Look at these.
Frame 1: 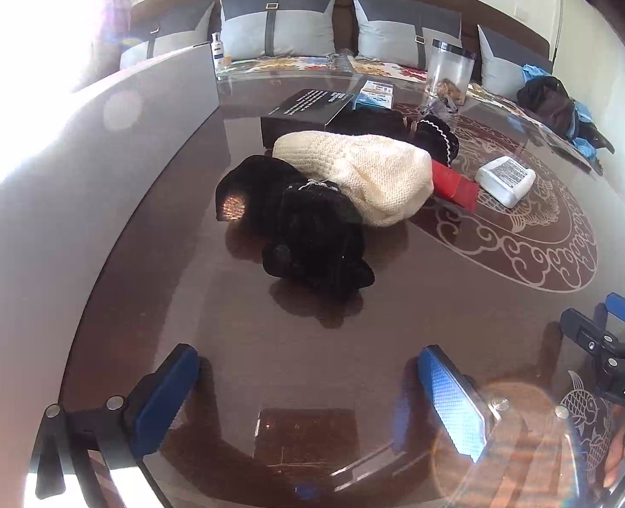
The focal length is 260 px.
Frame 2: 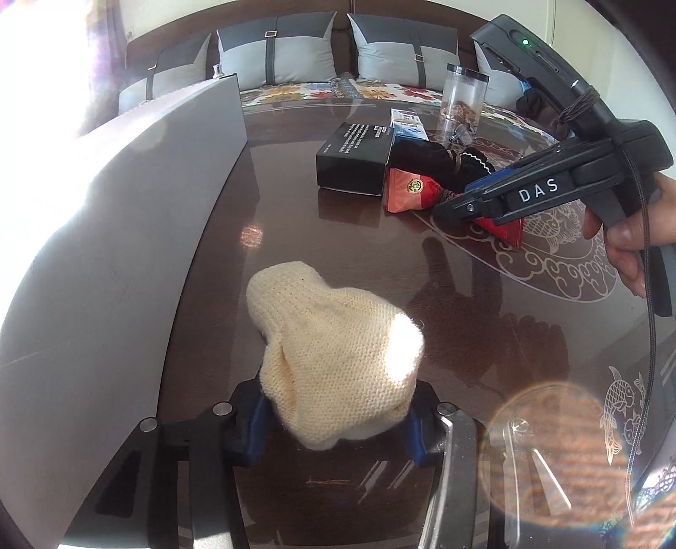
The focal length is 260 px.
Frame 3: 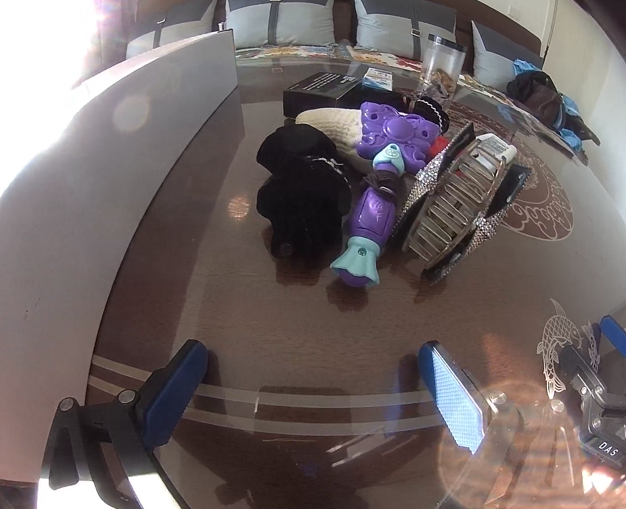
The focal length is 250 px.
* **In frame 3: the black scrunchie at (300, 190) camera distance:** 12.1 cm.
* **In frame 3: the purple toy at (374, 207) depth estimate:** 12.2 cm.
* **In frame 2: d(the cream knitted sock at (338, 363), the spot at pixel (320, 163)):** 17.2 cm.
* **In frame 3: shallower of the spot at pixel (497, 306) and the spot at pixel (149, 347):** The spot at pixel (149, 347).
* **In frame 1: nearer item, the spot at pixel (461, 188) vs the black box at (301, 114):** The spot at pixel (461, 188).
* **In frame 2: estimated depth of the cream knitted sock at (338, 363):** 7.9 cm.
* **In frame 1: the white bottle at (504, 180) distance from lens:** 18.8 cm.
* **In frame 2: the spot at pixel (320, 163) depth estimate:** 19.5 cm.
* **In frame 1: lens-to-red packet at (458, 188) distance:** 16.3 cm.
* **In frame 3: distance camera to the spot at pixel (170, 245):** 14.7 cm.
